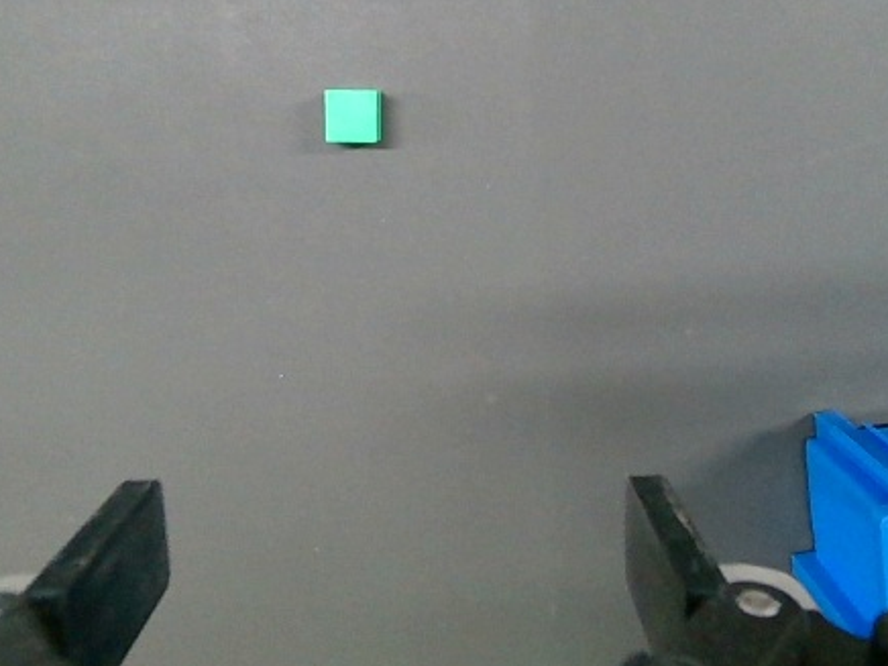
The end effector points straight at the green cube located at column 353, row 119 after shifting 5.6 centimeters left and 10.7 centimeters up.
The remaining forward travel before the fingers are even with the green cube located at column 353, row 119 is 39.1 centimeters.
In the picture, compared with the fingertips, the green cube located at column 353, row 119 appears higher.
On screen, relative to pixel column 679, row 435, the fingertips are lower.
